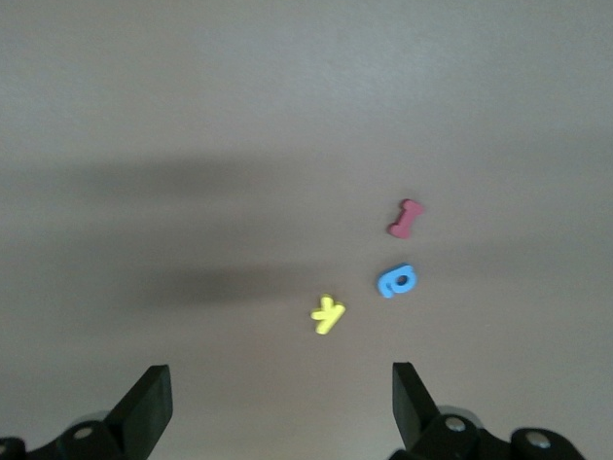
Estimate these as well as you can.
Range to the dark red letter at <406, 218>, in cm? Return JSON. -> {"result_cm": 31.2}
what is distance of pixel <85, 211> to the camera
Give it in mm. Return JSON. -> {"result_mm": 299}
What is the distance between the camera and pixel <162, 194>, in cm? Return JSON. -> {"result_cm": 29.9}
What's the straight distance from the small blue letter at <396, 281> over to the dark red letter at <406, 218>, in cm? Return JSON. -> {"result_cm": 5.8}
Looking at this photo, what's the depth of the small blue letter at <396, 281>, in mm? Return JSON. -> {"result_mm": 331}
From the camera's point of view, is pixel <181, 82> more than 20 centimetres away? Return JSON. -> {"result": true}
